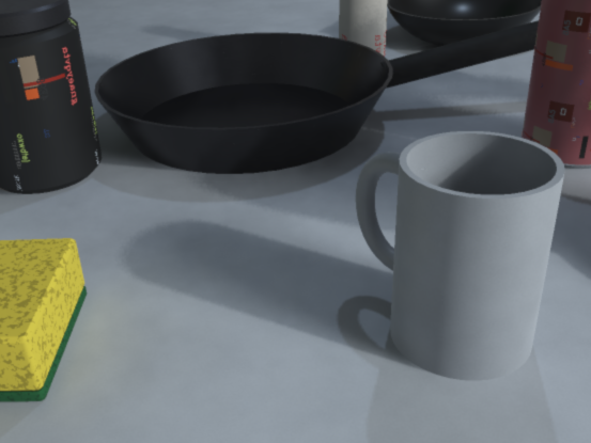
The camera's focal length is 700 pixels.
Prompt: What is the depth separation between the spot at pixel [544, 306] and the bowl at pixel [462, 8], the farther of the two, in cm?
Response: 46.5

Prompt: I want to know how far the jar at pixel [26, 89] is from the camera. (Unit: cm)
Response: 45.0

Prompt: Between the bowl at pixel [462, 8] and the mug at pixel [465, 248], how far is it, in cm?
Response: 61.5

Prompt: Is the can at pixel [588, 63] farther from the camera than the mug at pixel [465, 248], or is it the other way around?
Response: can

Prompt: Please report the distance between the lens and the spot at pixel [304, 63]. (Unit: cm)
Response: 66.0

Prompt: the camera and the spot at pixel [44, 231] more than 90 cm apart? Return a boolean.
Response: false

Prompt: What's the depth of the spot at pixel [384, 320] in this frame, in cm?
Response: 35.9

